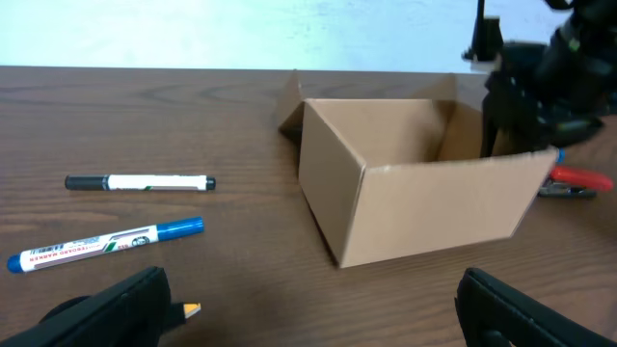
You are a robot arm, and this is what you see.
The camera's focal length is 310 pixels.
Q1. Depth to the box @ (408,198), please. In cm, please.
A1. around 24.0cm

Q2. Am I to the right of the box @ (408,198), meaning I should slide left?
A2. nope

Q3. What's the remaining forward stroke to the black cap @ (93,182)? In cm, please.
A3. around 19.8cm

